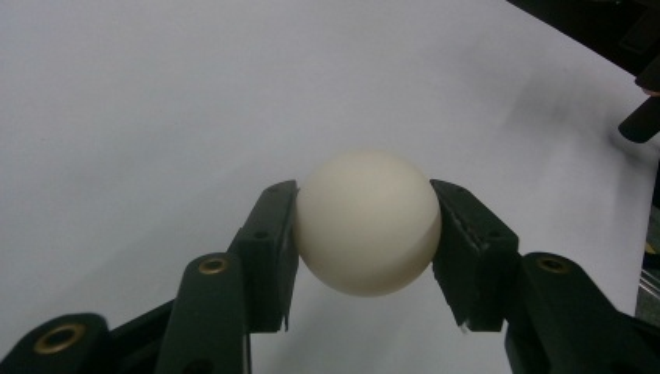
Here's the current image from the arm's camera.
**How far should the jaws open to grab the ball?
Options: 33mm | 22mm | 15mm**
33mm

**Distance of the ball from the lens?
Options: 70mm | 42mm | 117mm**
70mm

